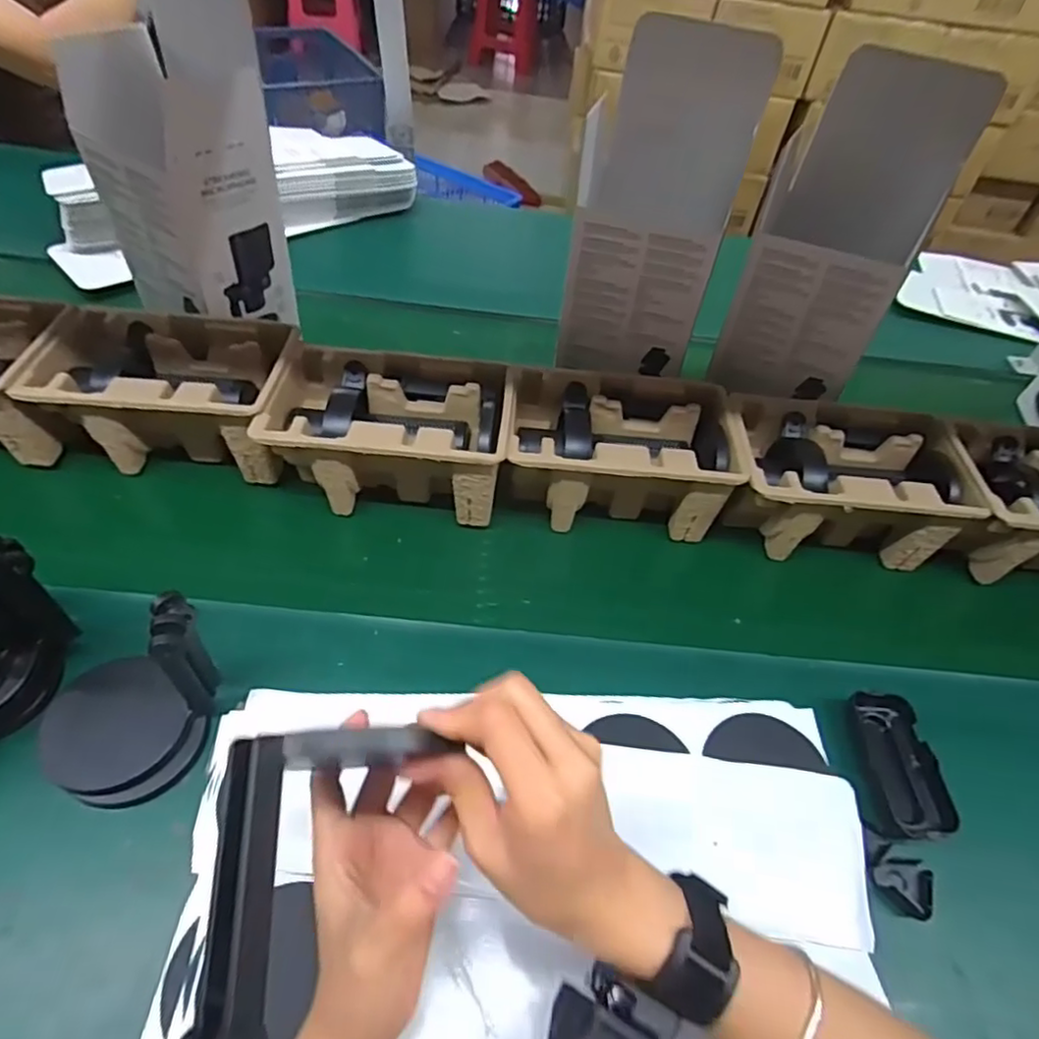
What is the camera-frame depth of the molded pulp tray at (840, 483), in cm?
65.1
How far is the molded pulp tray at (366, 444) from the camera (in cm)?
64.1
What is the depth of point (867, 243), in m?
0.598
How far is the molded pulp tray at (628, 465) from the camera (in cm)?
65.2
